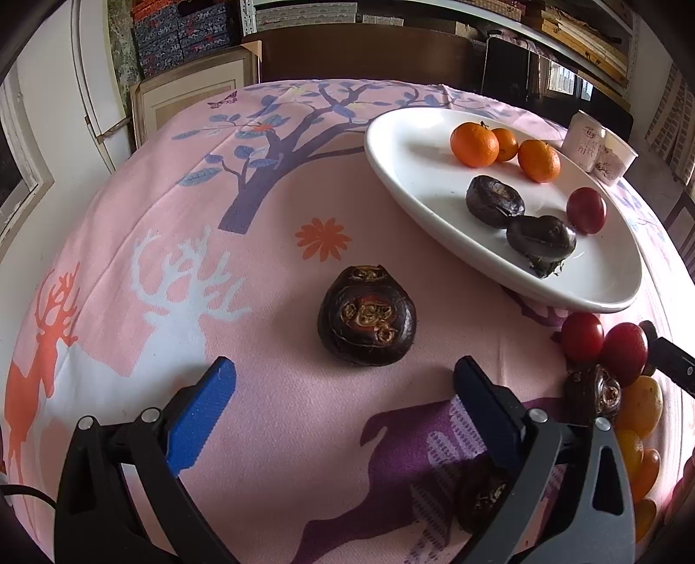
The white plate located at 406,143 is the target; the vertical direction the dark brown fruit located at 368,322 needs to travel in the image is up.
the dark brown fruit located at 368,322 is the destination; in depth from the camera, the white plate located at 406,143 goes closer
